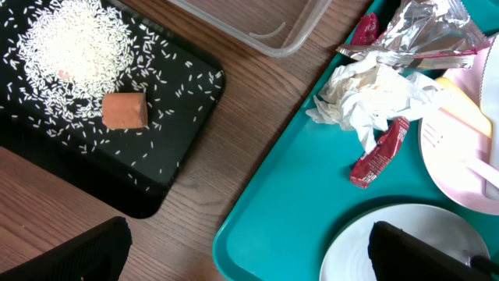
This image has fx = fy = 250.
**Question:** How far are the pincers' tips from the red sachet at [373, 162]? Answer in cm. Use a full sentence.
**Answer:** The straight-line distance between the gripper tips and the red sachet at [373, 162] is 21.0 centimetres.

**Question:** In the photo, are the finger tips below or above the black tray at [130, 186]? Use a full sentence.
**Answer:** In the photo, the finger tips are below the black tray at [130, 186].

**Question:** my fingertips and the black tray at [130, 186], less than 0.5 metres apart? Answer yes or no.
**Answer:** yes

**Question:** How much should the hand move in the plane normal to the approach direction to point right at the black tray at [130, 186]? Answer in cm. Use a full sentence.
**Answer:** The sideways and vertical offset from the gripper's axis to the black tray at [130, 186] is 14.1 centimetres left and 10.7 centimetres down.

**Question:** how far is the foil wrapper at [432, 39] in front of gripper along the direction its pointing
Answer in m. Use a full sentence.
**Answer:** Moving straight along its axis, the tool tip reaches the level of the foil wrapper at [432, 39] after 0.165 metres.

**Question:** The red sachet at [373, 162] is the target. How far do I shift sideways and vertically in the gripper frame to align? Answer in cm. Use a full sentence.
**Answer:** The alignment correction needed for the red sachet at [373, 162] in the end effector's frame is 12.8 centimetres right and 6.3 centimetres down.

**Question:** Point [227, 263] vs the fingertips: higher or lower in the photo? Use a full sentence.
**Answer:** In the photo, point [227, 263] appears lower than the fingertips.

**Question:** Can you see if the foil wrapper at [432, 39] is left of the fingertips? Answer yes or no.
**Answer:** no

